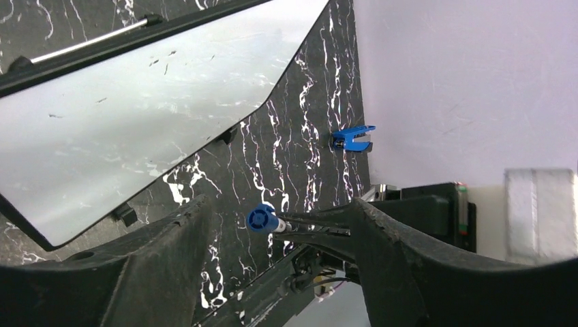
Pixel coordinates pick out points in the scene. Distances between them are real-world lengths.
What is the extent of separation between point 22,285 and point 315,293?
0.621 meters

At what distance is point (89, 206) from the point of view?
229 mm

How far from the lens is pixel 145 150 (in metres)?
0.229

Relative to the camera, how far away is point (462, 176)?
0.661 meters

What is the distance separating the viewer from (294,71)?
0.524m

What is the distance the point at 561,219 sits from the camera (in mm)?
116

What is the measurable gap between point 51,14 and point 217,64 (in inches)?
7.06

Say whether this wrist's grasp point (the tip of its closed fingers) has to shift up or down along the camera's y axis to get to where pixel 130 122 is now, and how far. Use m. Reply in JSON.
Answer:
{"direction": "up", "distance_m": 0.045}

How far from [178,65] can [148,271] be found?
0.134 meters

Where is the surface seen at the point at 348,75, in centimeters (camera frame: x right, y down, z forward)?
(14.8, -20.8, 67.1)

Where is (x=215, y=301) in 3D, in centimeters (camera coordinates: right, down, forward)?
(-9.7, 19.0, 41.2)

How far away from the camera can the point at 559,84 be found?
0.521 meters

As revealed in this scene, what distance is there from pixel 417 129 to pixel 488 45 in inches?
8.31

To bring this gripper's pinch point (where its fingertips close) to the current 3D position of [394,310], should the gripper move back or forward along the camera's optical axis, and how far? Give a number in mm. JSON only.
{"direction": "back", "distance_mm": 66}

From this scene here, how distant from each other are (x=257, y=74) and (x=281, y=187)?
249mm

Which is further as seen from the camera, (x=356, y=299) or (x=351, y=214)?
(x=356, y=299)

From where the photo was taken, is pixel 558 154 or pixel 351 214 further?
pixel 558 154

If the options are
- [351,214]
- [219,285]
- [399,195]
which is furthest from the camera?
[219,285]

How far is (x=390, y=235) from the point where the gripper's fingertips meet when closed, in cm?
6.9

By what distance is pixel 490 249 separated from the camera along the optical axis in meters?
0.160

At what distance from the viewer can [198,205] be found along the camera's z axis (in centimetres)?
12.0

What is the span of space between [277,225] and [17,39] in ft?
0.884

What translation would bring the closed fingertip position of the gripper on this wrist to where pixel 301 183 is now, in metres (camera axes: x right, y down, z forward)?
(0.036, 0.014, 0.403)

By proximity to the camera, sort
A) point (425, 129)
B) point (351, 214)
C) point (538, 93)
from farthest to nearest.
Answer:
1. point (425, 129)
2. point (538, 93)
3. point (351, 214)

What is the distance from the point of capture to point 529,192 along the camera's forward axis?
12.4 centimetres

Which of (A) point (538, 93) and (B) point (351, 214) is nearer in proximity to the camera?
(B) point (351, 214)

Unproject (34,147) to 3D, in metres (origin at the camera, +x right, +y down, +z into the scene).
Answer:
(-0.114, -0.009, 0.132)
